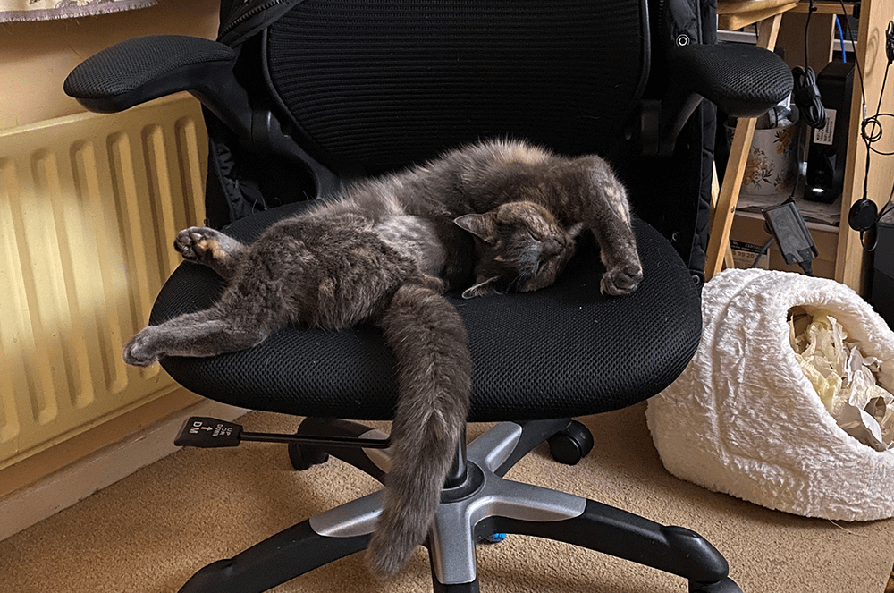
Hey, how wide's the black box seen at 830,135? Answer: Probably around 0.05 meters.
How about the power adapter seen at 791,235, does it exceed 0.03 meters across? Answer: yes
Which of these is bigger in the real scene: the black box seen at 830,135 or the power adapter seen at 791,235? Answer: That would be the black box.
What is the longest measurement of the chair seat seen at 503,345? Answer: Around 0.46 meters long.
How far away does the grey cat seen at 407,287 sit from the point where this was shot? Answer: Its depth is about 1.17 meters.
